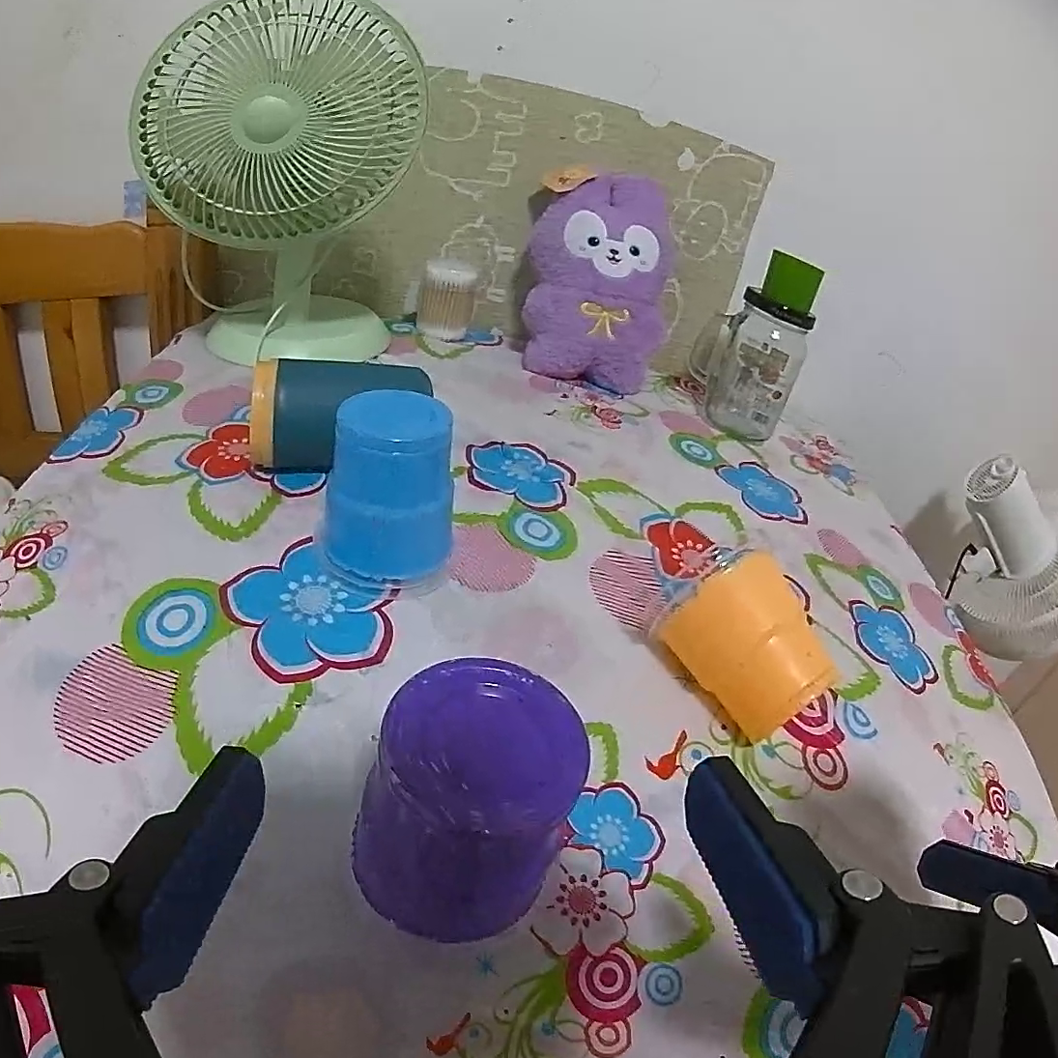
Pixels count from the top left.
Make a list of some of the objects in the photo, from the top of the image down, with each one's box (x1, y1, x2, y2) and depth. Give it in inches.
1. purple plush toy: [523, 175, 673, 394], 18.4 in
2. cotton swab container: [416, 258, 480, 341], 21.0 in
3. glass jar: [703, 289, 814, 441], 18.5 in
4. dark teal cylinder: [249, 358, 433, 472], 12.5 in
5. blue plastic cup: [321, 389, 453, 587], 10.1 in
6. orange plastic cup: [649, 550, 838, 743], 9.3 in
7. purple plastic cup: [353, 658, 589, 942], 5.2 in

